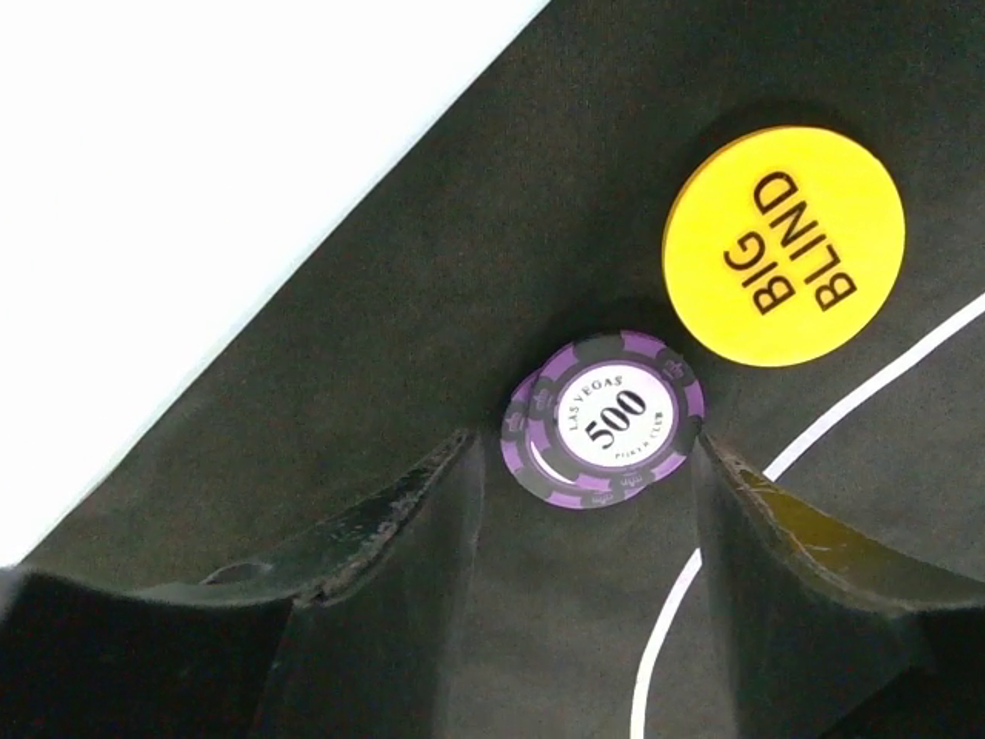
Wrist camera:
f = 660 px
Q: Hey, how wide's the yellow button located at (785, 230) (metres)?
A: roughly 0.050 metres
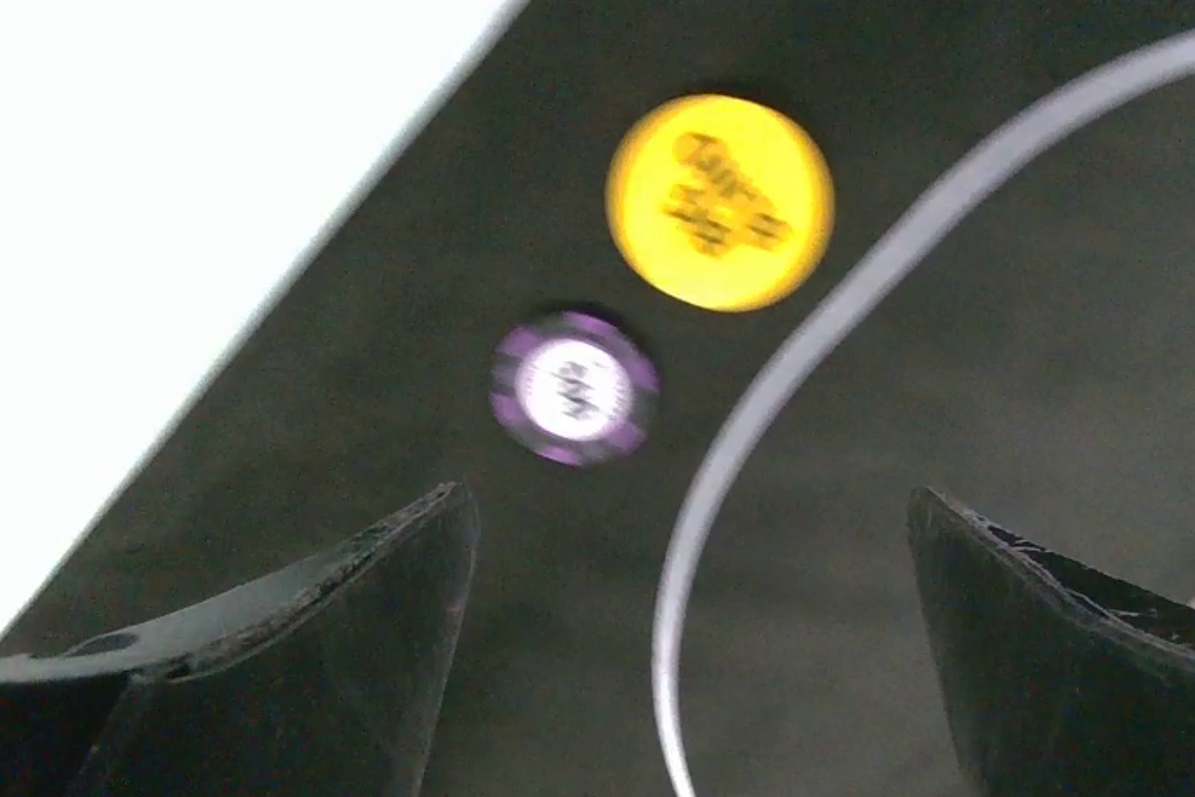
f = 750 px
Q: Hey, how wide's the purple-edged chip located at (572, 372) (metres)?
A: roughly 0.043 metres
